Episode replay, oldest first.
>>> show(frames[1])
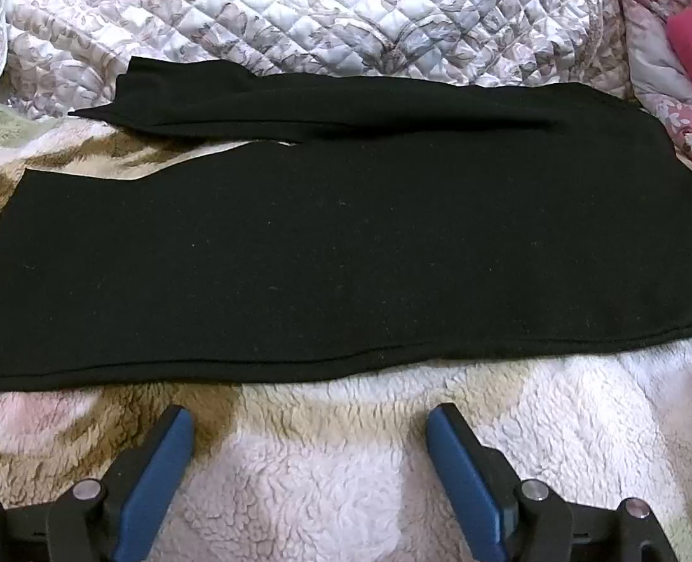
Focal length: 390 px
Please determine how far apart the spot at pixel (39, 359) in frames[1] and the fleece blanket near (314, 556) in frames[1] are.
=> 129 mm
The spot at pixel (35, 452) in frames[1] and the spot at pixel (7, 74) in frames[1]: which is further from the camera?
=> the spot at pixel (7, 74) in frames[1]
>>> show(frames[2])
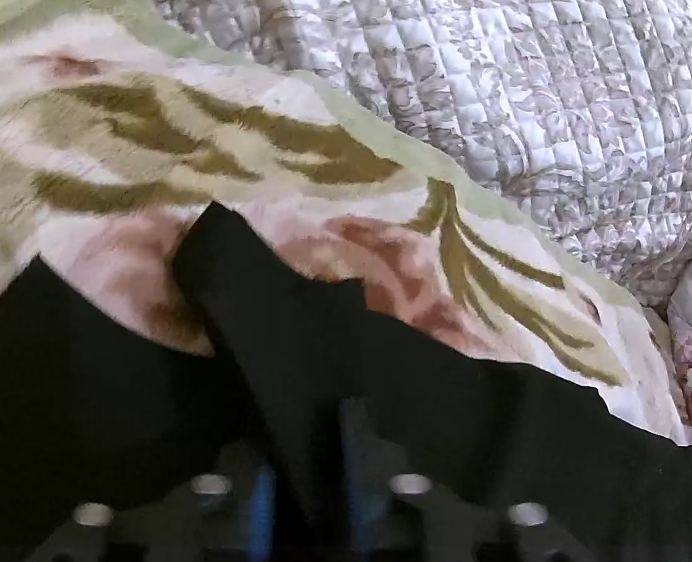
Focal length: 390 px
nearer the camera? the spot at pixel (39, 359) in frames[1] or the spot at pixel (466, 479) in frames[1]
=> the spot at pixel (466, 479) in frames[1]
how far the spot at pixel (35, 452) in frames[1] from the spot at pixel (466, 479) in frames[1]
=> 140 mm
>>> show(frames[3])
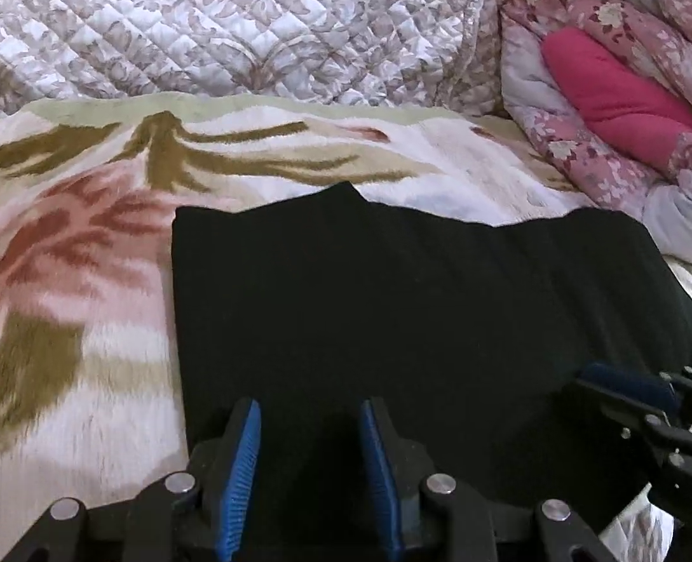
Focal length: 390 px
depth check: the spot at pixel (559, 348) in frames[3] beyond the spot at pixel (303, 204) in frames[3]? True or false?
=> false
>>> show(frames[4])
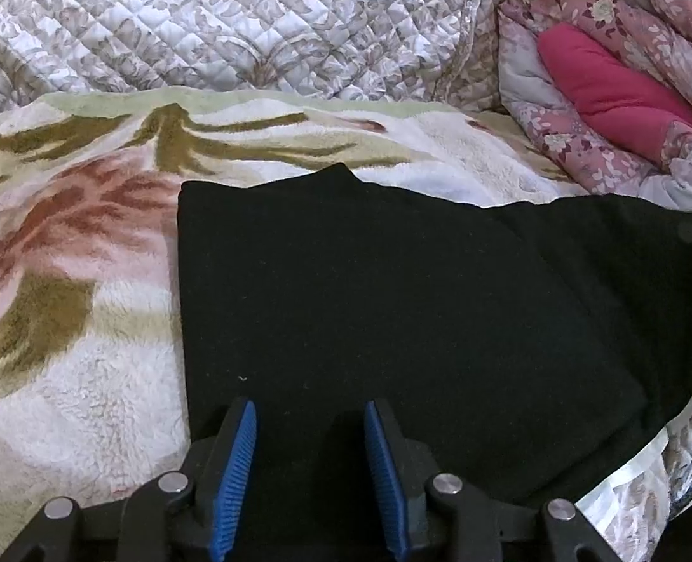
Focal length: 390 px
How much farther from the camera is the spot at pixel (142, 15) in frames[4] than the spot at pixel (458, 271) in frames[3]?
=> 132 mm
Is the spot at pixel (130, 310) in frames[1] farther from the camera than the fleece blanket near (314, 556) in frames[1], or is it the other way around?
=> the spot at pixel (130, 310) in frames[1]
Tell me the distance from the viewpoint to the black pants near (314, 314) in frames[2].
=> 144 mm
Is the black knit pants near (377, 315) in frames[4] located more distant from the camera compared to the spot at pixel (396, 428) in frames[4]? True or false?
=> true
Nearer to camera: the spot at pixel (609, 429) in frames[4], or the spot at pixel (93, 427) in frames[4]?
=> the spot at pixel (93, 427) in frames[4]
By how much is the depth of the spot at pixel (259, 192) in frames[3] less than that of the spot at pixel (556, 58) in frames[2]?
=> 93 mm
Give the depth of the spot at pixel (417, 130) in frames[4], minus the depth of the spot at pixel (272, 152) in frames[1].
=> 189 mm
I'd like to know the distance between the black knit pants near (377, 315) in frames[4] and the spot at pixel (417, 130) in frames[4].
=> 335 mm
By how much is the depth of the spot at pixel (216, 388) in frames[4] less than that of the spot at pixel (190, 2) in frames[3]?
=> 215 mm
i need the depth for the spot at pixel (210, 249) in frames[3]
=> 172 mm
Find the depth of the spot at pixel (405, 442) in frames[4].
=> 96 mm
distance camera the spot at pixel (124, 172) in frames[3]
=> 240 mm
